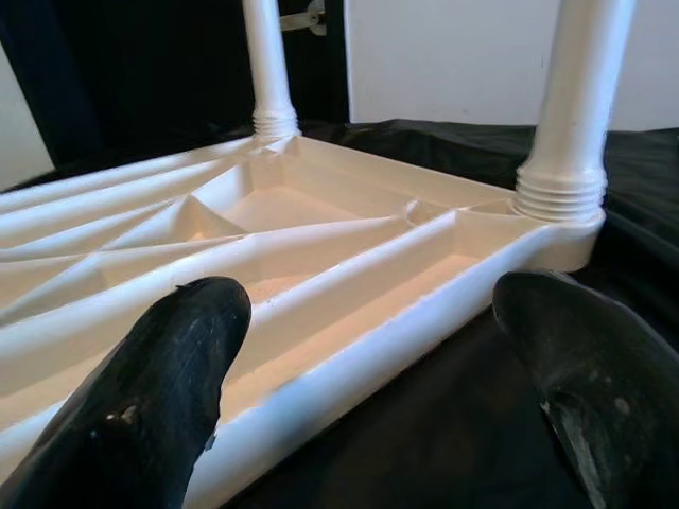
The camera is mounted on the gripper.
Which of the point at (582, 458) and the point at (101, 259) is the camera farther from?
point at (101, 259)
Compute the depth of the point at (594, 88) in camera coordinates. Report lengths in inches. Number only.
10.1
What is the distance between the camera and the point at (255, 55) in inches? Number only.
19.9
